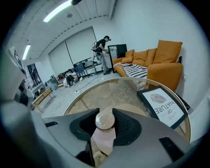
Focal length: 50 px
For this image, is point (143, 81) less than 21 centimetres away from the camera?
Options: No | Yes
No
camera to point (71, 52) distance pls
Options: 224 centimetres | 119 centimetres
224 centimetres
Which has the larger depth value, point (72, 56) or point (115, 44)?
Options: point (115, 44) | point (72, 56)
point (72, 56)
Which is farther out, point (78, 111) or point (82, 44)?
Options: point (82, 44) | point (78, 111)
point (82, 44)
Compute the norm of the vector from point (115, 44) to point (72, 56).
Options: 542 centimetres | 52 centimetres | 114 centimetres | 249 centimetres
249 centimetres
